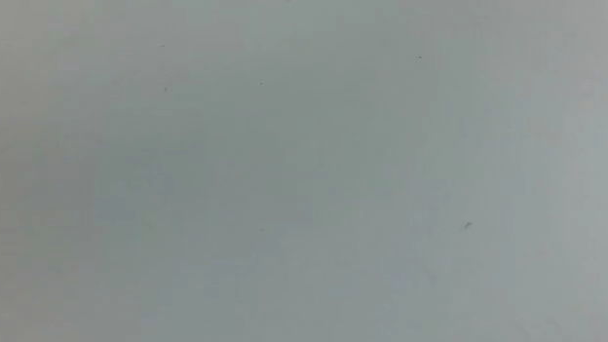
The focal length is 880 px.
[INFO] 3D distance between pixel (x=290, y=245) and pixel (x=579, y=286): 12.6 cm.
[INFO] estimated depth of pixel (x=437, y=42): 41.2 cm.
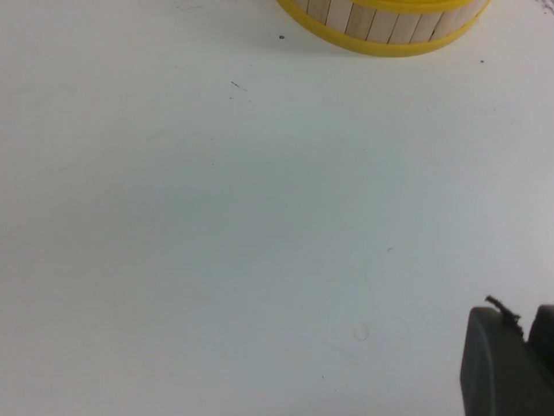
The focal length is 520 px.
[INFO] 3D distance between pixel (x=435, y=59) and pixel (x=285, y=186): 18.4 cm.
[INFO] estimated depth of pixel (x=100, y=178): 38.3 cm.
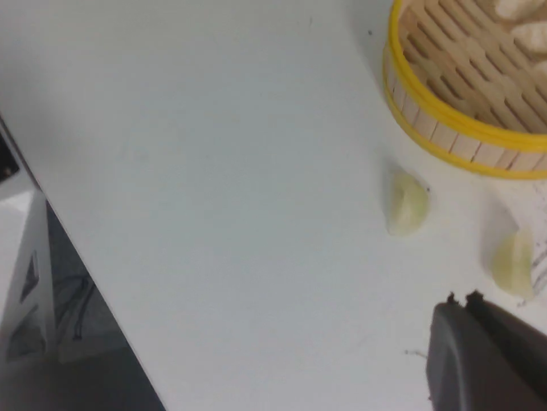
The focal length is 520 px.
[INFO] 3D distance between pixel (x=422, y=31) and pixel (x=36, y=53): 41.0 cm.
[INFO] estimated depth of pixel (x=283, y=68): 51.9 cm.
